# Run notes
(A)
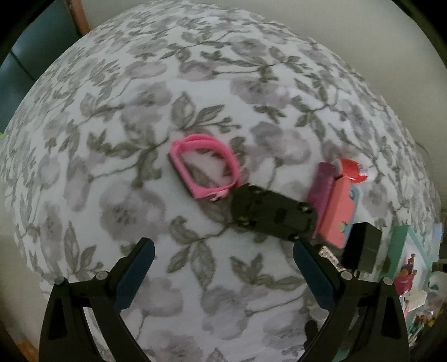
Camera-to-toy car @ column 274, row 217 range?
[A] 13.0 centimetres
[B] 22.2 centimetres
[A] 13.0 centimetres
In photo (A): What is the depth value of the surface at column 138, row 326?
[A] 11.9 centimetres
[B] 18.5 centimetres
[A] 11.9 centimetres
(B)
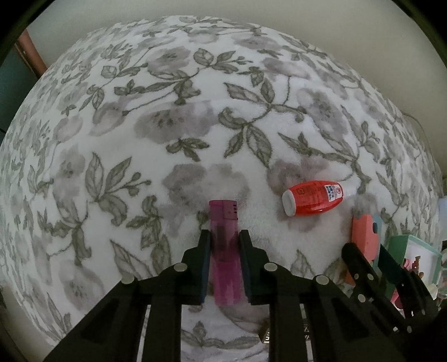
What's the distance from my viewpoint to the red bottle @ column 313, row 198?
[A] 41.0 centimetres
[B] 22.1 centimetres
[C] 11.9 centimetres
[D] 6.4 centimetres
[C] 11.9 centimetres
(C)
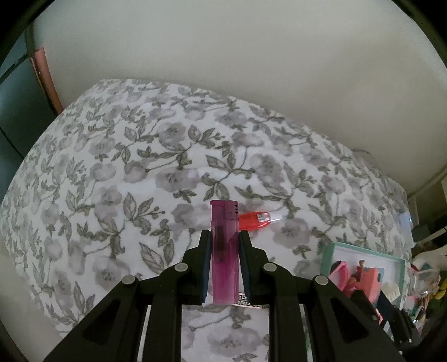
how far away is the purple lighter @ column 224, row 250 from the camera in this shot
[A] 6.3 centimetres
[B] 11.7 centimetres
[B] 11.7 centimetres
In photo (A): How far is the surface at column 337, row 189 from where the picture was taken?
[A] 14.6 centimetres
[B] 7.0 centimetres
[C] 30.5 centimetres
[A] 14.6 centimetres
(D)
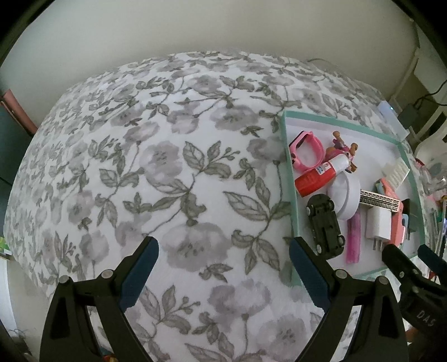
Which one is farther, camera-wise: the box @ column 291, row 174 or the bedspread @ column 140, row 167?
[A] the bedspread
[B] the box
[A] the bedspread
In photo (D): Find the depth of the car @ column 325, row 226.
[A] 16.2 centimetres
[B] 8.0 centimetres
[A] 16.2 centimetres
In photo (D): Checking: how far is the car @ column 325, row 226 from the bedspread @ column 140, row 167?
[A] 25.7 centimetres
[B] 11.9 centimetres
[A] 25.7 centimetres
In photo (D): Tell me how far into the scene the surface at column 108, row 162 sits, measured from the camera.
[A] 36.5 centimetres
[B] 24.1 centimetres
[B] 24.1 centimetres
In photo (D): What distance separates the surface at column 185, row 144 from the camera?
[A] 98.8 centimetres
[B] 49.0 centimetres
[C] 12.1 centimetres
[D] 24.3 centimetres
[D] 24.3 centimetres
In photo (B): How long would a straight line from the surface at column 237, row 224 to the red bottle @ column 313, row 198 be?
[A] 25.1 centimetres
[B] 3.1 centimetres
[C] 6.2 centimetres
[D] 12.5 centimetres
[C] 6.2 centimetres
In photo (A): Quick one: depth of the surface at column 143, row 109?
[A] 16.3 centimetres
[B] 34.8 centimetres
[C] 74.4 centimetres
[A] 16.3 centimetres
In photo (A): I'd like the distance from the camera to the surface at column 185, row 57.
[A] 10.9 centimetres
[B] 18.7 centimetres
[B] 18.7 centimetres
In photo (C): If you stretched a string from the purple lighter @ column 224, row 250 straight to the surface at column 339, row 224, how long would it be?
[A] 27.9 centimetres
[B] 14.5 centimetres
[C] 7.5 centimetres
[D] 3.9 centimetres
[A] 27.9 centimetres
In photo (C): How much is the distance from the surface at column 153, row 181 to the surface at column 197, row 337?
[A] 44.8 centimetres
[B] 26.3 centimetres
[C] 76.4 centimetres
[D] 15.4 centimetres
[B] 26.3 centimetres
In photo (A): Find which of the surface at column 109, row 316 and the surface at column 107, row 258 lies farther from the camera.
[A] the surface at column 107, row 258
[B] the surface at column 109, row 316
[A] the surface at column 107, row 258
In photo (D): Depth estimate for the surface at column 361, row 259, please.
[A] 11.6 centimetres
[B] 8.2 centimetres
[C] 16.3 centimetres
[C] 16.3 centimetres
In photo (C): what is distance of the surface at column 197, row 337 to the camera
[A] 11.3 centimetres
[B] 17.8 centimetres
[B] 17.8 centimetres
